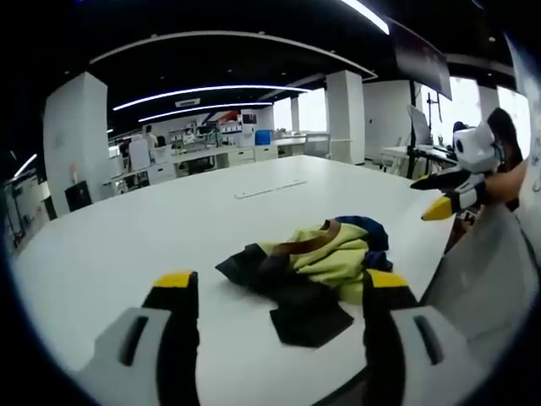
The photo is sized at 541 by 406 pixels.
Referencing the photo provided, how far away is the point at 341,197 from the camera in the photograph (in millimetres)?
559

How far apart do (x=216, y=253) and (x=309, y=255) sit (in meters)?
0.193

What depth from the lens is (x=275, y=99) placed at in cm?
595.9

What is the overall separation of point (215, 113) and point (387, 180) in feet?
21.892

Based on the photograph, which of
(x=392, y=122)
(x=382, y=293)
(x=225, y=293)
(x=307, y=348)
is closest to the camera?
(x=382, y=293)

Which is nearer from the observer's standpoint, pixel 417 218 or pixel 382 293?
pixel 382 293

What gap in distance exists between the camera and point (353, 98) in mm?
3867

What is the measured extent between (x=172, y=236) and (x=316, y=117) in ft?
19.811

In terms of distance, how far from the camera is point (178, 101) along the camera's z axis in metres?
4.701

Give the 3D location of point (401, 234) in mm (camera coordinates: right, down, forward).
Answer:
(283, 78, 335)

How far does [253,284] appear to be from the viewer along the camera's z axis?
24.0cm

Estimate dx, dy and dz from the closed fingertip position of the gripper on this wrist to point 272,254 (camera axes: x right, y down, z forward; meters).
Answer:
(-0.005, 0.027, 0.130)

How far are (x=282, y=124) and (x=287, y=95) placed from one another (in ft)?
3.875

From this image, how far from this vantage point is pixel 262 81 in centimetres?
462.7

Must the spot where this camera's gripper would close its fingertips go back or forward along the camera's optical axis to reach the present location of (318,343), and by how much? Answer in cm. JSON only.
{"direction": "forward", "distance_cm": 3.3}

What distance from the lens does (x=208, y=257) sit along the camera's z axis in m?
0.324

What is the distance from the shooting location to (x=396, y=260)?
0.874 ft

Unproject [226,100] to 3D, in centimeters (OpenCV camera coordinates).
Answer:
(-188.8, -374.5, 575.9)

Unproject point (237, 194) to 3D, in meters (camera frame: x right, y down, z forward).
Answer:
(-0.146, -0.024, 0.650)

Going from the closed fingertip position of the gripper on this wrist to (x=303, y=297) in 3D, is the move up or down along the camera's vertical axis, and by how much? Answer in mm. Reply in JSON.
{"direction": "down", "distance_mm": 70}

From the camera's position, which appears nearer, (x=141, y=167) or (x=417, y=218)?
(x=417, y=218)

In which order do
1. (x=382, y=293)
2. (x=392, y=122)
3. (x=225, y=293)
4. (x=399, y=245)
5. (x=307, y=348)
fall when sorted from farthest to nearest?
(x=392, y=122)
(x=399, y=245)
(x=225, y=293)
(x=307, y=348)
(x=382, y=293)

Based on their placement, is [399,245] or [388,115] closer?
[399,245]

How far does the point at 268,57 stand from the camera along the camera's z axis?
10.203 feet

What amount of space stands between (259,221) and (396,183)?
616 mm

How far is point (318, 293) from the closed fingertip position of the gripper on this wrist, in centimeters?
11.3

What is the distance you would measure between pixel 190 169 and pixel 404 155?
3454 mm
